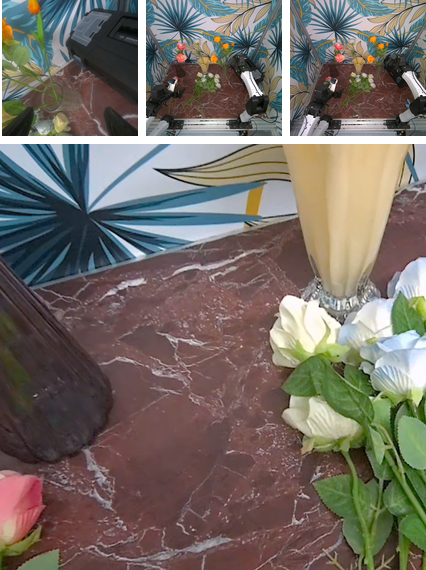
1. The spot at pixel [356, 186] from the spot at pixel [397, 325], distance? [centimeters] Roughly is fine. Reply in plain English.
A straight line from the spot at pixel [356, 186] to the spot at pixel [397, 325] would be 12 centimetres long.
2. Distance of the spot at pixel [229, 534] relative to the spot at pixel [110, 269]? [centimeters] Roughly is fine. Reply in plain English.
The actual distance between the spot at pixel [110, 269] and the spot at pixel [229, 534] is close to 36 centimetres.
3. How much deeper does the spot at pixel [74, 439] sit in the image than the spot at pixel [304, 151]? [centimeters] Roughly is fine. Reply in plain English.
From the viewpoint, the spot at pixel [74, 439] is farther than the spot at pixel [304, 151] by approximately 8 centimetres.
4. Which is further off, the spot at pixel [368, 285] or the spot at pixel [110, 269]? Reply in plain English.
Of the spot at pixel [368, 285] and the spot at pixel [110, 269], the camera is farther from the spot at pixel [110, 269].
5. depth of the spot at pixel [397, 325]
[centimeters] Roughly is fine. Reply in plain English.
From the viewpoint of this photo, the spot at pixel [397, 325] is 41 centimetres away.
